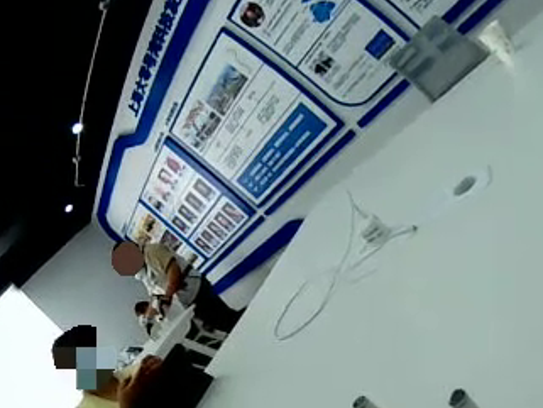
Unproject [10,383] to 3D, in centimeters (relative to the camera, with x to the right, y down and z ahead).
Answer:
(-316.6, 209.1, 306.6)

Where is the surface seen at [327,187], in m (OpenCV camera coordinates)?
(0.437, -0.138, 2.770)

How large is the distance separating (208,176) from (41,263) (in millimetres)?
2893

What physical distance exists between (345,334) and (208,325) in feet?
7.27

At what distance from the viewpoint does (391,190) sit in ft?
2.38

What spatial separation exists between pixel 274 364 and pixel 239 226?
2996 mm

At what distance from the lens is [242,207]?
3.31 meters

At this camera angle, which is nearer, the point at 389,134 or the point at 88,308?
the point at 389,134

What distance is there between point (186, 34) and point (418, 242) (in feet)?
8.28

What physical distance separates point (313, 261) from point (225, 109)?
2159mm

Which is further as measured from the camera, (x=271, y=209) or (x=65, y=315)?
(x=65, y=315)

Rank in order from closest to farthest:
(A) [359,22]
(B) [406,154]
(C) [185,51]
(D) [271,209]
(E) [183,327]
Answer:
(B) [406,154]
(A) [359,22]
(E) [183,327]
(C) [185,51]
(D) [271,209]

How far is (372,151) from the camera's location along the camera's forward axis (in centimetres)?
241.2

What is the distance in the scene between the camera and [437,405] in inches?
8.58

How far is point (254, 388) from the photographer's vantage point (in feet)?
1.66

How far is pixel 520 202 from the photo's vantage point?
1.035ft

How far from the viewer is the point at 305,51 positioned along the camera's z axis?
217.8cm

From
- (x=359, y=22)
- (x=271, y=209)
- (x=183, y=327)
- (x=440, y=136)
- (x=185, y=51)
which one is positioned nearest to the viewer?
(x=440, y=136)

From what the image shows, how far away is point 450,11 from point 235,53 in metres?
1.47

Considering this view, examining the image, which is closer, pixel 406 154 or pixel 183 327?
pixel 406 154

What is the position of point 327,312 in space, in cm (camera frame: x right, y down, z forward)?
(8.9, 16.4, 52.6)

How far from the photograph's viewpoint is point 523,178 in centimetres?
33.7

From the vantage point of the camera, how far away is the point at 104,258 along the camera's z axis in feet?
15.24
